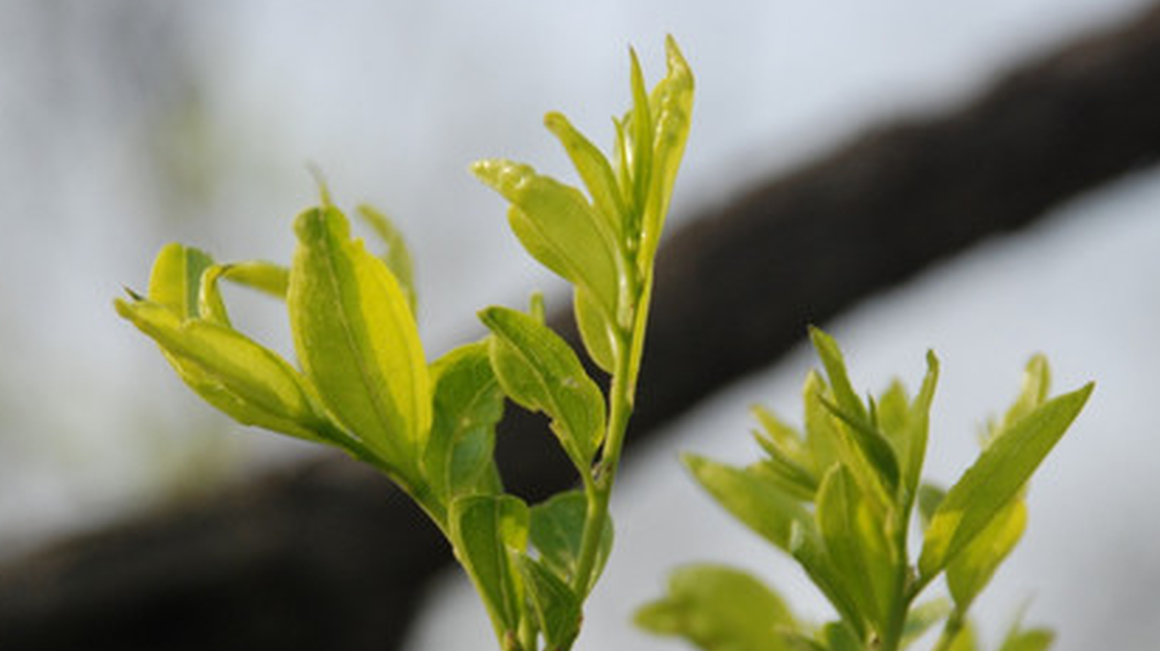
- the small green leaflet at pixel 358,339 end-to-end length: 30mm
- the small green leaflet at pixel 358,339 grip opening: 12mm
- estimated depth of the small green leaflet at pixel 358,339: 241mm
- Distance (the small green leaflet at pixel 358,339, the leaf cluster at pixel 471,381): 18mm
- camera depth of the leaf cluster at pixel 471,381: 254mm
